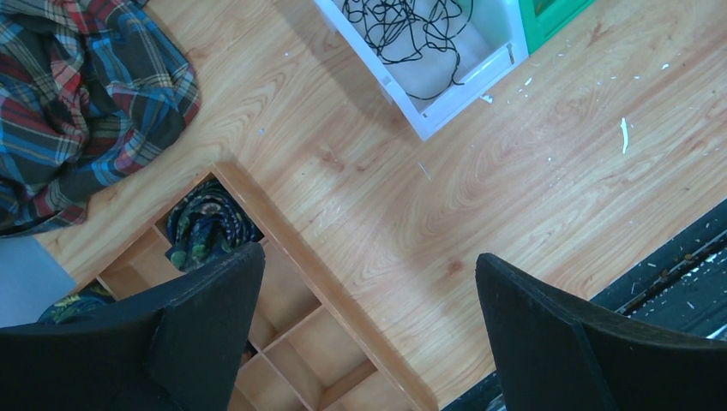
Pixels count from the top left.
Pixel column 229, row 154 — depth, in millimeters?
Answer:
Somewhere near 395 millimeters.
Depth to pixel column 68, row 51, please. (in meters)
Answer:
That's 0.351 meters.
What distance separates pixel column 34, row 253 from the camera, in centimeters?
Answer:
It's about 43.1 centimeters away.
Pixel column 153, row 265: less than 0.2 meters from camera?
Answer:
nope
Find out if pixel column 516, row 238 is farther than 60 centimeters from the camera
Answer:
nope
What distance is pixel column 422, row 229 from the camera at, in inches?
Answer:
About 15.2 inches.
